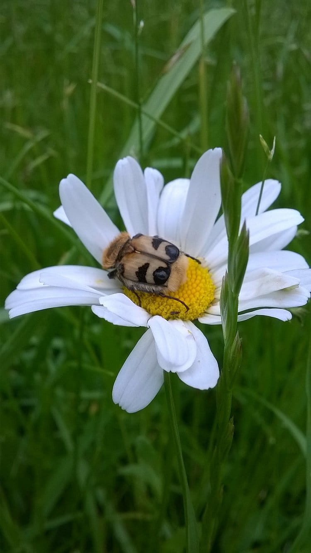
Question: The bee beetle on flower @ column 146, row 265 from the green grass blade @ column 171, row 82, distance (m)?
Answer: 0.051

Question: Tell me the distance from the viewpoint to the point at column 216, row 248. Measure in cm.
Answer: 13.1

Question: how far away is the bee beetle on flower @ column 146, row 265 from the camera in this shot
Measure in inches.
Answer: 4.7

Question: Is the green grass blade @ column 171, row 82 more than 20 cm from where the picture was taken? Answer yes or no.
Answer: No.

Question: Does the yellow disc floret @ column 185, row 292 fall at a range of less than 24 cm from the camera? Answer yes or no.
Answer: Yes.

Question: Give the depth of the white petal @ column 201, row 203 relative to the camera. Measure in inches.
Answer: 5.1

